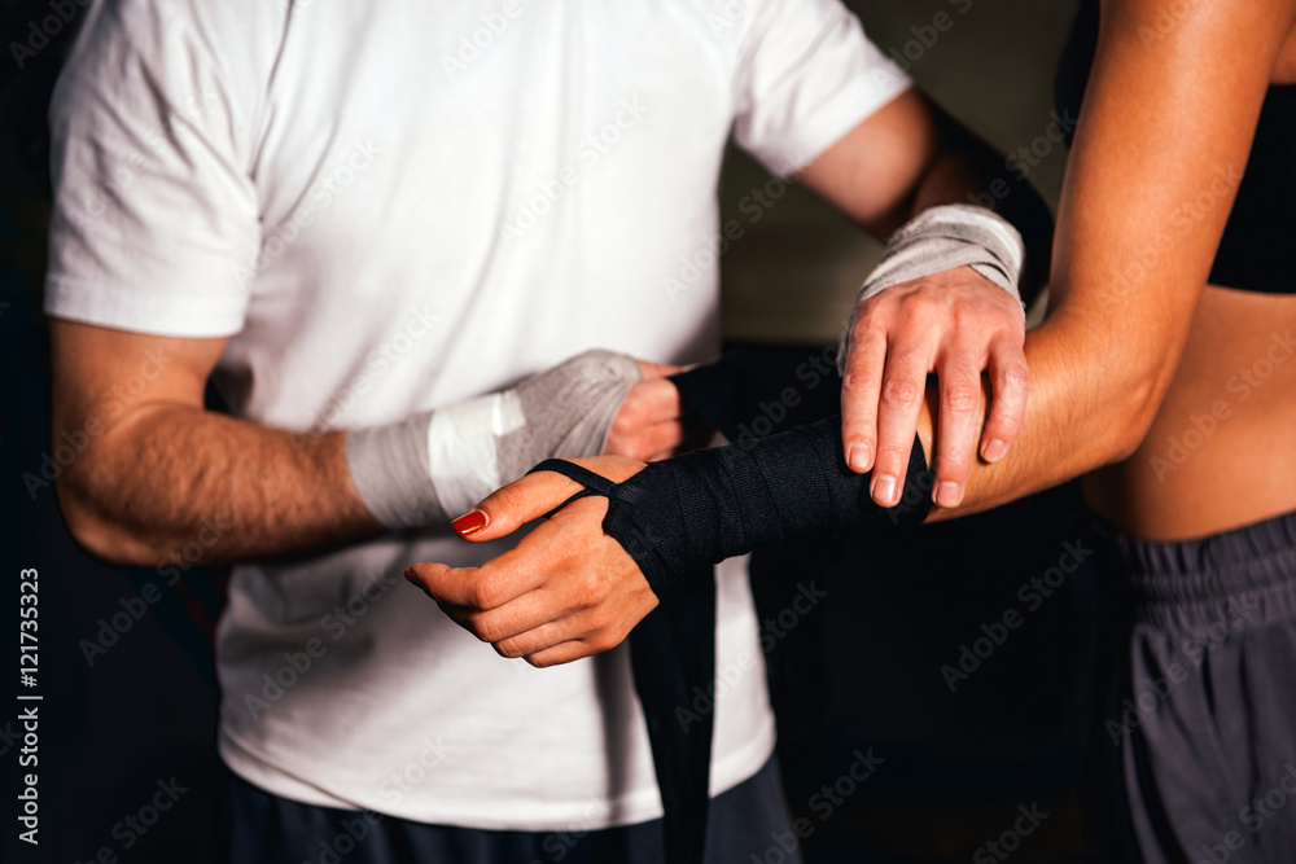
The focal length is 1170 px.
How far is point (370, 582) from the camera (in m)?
0.915
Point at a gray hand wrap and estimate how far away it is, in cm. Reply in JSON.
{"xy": [486, 439], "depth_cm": 84.9}
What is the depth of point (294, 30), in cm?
84.9
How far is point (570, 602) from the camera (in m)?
0.653
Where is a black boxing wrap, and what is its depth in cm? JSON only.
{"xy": [745, 499], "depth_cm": 70.5}
